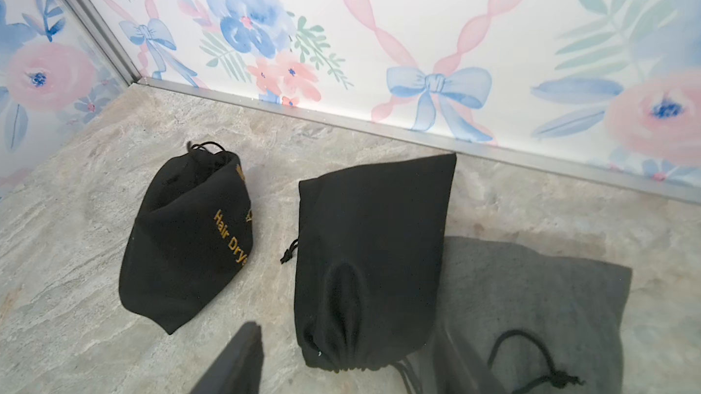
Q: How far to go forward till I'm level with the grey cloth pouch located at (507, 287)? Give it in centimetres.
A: 15.4
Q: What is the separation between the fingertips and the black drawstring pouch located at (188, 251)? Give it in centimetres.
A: 29.4
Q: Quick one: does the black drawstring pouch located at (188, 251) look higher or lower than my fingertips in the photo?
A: higher
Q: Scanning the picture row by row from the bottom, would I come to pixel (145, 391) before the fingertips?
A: yes
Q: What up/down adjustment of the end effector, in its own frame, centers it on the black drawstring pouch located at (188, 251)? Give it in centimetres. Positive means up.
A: -14.5
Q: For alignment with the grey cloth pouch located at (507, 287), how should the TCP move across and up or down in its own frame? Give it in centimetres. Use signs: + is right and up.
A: +14.0, -14.8
